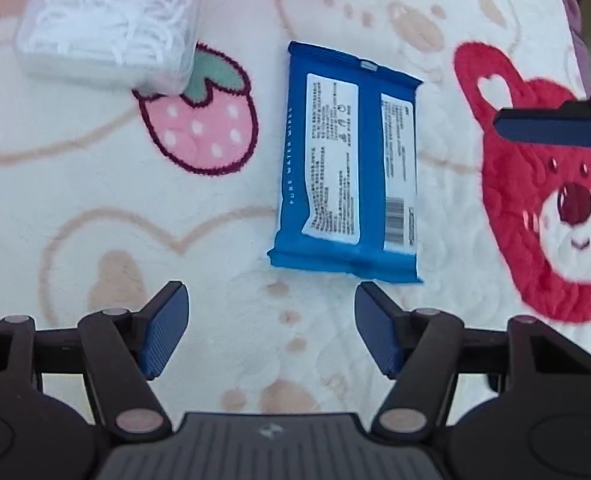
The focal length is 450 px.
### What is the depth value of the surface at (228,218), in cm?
22 centimetres

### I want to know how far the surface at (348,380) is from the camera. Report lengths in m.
0.23 metres

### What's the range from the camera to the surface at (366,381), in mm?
231 millimetres

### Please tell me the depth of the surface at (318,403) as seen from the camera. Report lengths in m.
0.22 metres

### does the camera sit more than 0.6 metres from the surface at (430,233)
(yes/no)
No

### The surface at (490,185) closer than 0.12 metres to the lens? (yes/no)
No

